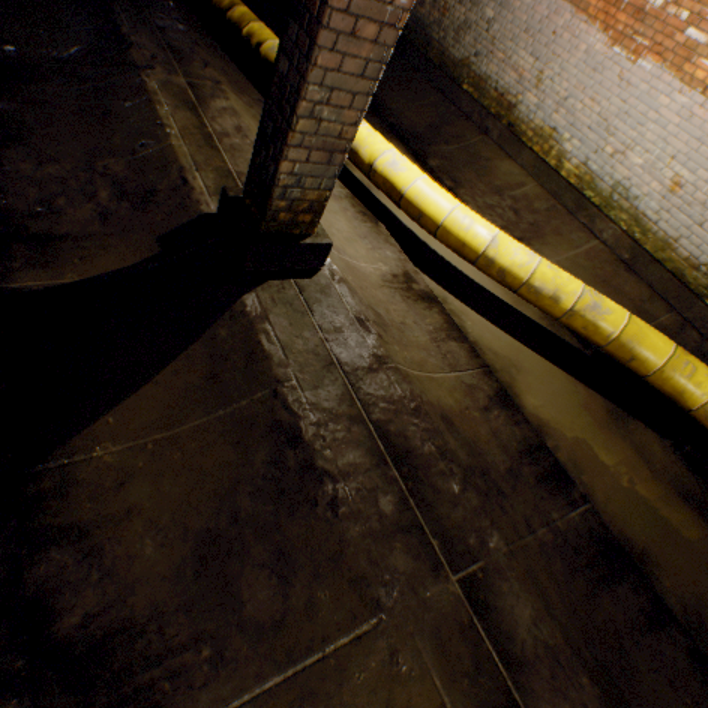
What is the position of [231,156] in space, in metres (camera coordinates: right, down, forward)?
(-1.07, -1.73, 4.09)

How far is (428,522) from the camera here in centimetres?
253

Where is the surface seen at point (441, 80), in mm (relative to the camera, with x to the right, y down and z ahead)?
(1490, -4691, 7912)

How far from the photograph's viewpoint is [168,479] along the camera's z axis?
8.08 ft

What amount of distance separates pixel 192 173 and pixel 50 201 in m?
1.02

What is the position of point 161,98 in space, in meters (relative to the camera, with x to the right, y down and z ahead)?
(-1.78, -2.36, 4.28)

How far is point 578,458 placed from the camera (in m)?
4.01

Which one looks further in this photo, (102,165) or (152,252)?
(102,165)

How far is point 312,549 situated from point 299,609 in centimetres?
25

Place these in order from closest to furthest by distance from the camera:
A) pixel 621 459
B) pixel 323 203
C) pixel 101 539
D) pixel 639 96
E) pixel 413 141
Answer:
pixel 101 539 < pixel 323 203 < pixel 621 459 < pixel 639 96 < pixel 413 141

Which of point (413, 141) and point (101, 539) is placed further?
point (413, 141)

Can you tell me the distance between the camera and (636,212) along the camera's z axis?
5.85 metres

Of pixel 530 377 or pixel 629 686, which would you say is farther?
pixel 530 377

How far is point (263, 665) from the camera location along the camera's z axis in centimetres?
209

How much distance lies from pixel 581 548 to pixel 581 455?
3.31 feet

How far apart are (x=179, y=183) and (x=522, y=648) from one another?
12.0 feet

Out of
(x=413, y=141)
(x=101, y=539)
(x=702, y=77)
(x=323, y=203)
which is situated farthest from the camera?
(x=413, y=141)

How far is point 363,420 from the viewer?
279 cm

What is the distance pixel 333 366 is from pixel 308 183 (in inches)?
46.3

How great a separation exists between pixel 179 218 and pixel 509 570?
3089 millimetres

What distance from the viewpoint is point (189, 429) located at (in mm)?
2623

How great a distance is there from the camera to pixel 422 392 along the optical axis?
3.28 metres

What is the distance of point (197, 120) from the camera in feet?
14.0
